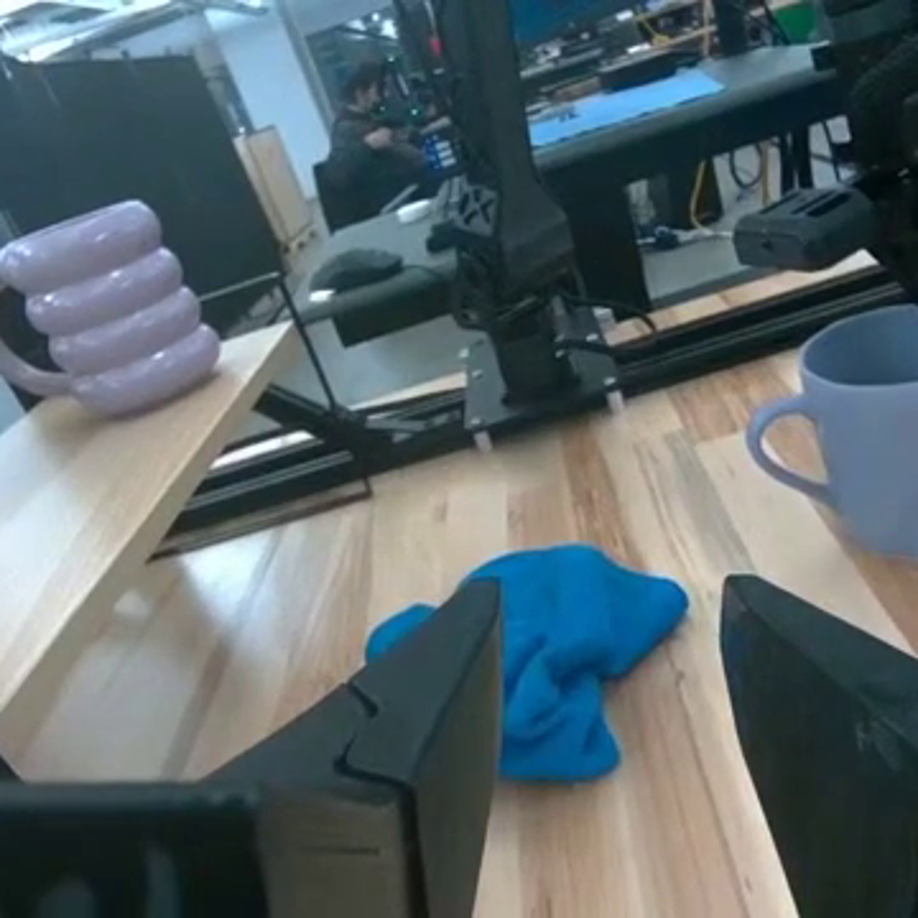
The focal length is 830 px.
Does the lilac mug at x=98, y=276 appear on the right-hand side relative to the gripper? no
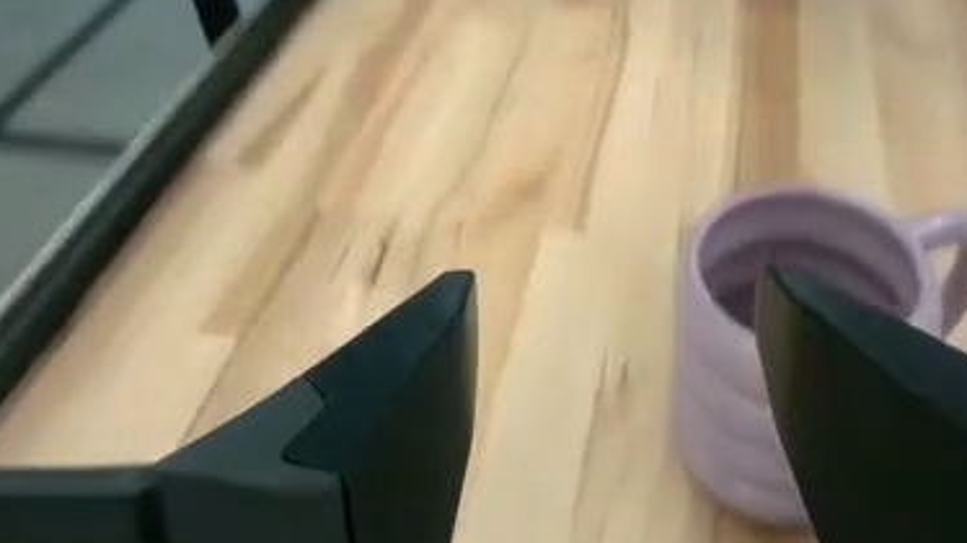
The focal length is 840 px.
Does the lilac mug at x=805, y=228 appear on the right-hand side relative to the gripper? yes
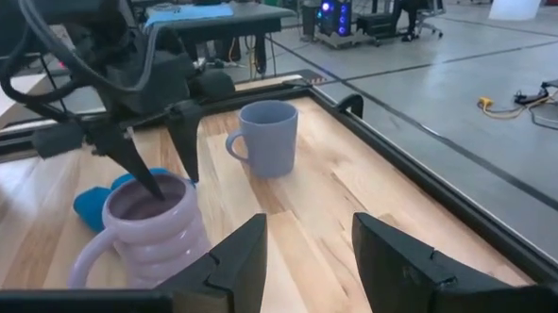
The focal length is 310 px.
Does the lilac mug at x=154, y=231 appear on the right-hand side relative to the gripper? no
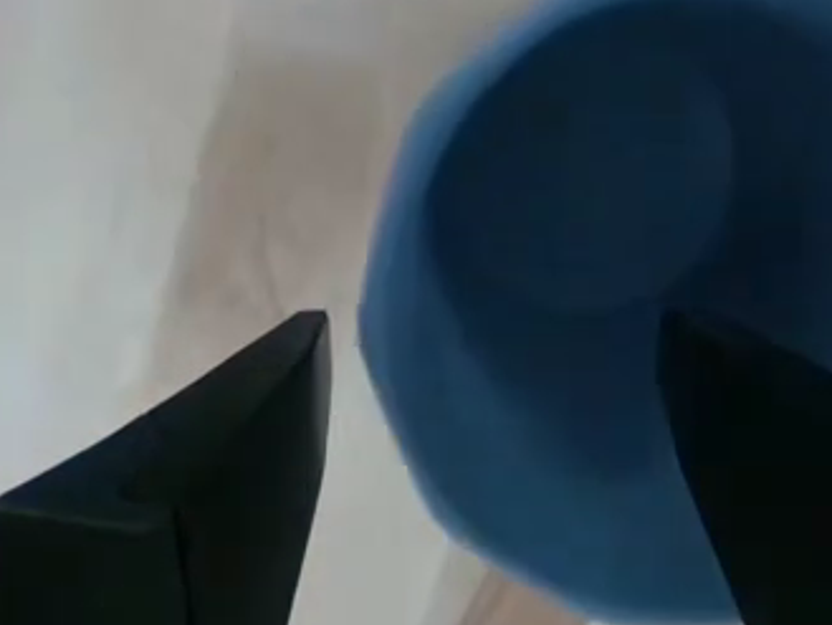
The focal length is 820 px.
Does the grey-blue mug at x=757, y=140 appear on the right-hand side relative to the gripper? yes
